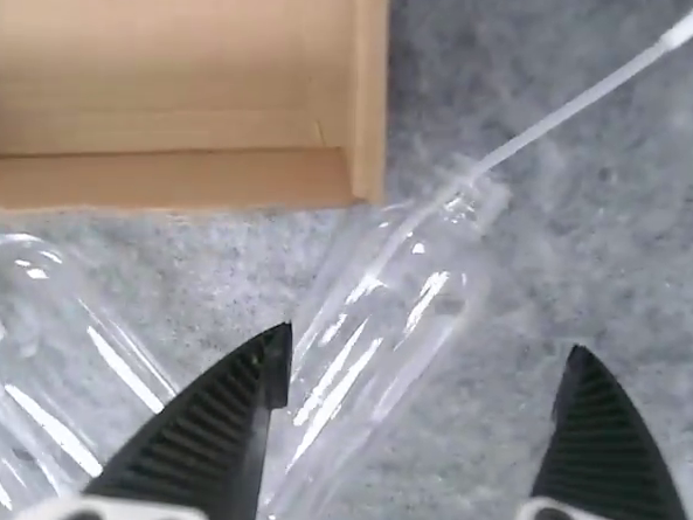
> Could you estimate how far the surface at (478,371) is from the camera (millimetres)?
The depth is 174mm.
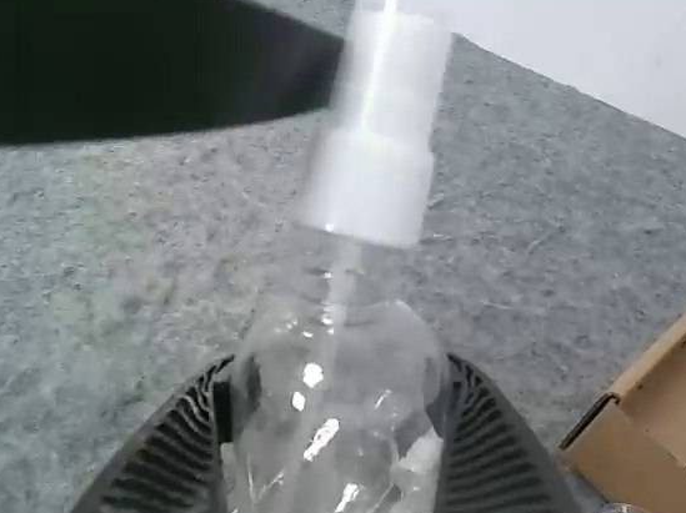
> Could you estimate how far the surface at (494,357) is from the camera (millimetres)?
The depth is 299mm.
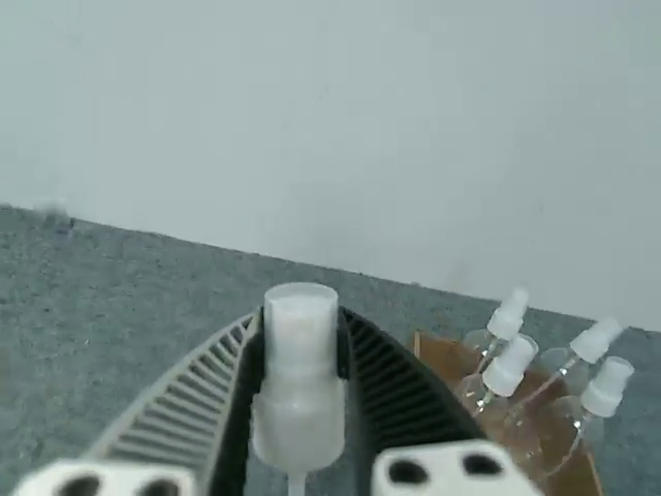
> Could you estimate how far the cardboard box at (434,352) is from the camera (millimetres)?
The depth is 473mm.
